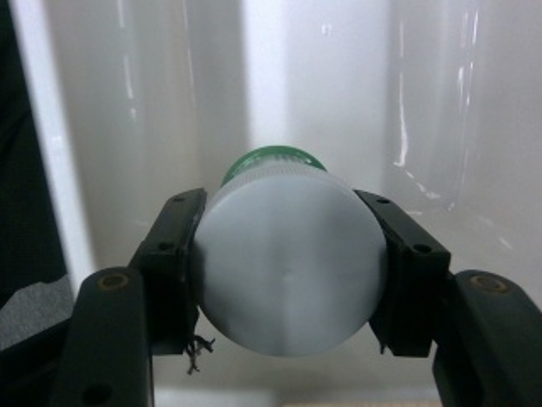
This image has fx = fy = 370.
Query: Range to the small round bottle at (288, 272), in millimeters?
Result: 84mm.
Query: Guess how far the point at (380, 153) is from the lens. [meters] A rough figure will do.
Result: 0.22m.
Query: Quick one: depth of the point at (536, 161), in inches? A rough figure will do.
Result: 9in.
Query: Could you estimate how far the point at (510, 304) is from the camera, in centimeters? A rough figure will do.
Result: 7cm.
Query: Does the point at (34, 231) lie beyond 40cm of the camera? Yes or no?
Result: No.
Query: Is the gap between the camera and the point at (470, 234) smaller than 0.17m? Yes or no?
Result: No.
